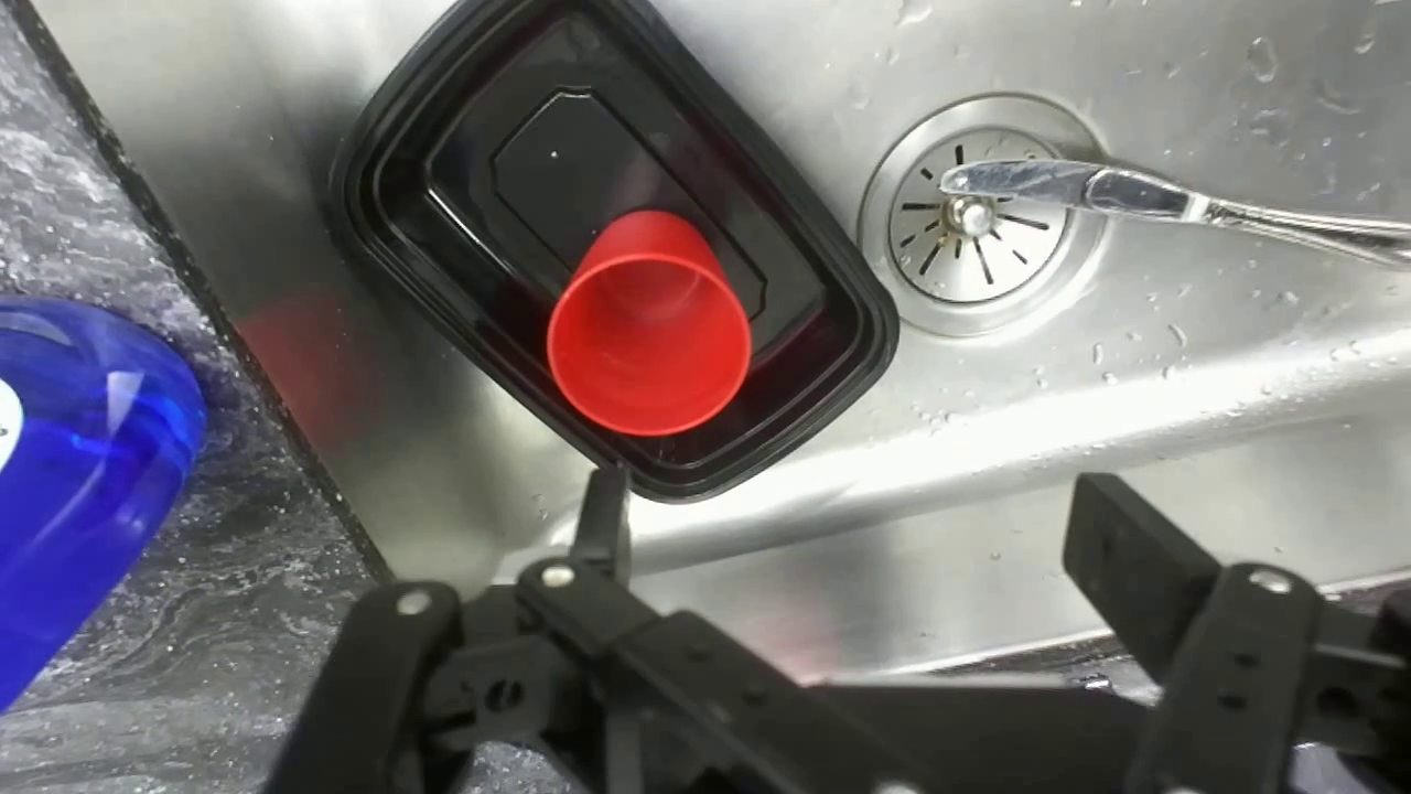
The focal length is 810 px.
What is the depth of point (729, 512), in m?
0.460
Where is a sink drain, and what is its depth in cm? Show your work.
Pixel: (977, 260)
Endpoints: (978, 100), (982, 332)
Span in pixels = √((982 - 978)² + (332 - 100)²) = 232 px
Actual span ≈ 11.2 cm
Distance from the camera = focal length × actual span / span in pixels = 810 × 11.2 / 232 = 39.1 cm
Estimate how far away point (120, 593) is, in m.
0.302
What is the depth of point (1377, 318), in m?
0.397
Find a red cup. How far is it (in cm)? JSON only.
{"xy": [648, 323], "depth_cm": 37.9}
